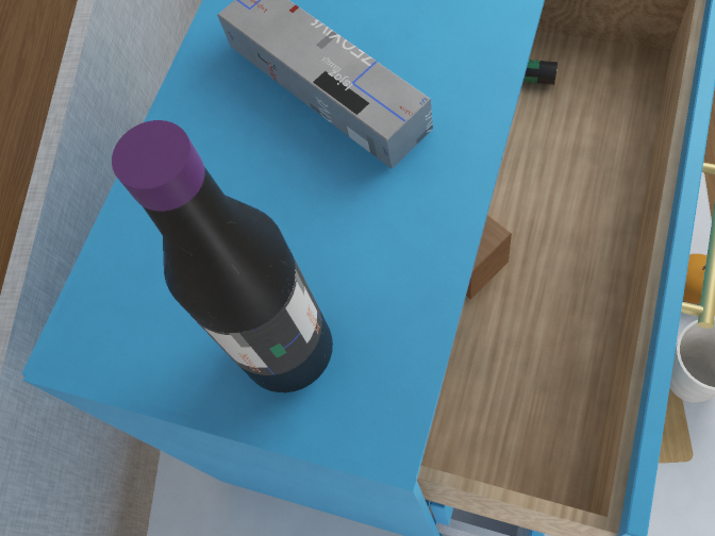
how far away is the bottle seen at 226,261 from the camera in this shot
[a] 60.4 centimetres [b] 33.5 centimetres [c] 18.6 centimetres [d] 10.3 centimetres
b
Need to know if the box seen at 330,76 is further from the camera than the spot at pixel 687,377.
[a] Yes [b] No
b
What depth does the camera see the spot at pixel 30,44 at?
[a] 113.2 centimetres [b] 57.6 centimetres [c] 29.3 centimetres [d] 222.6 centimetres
d
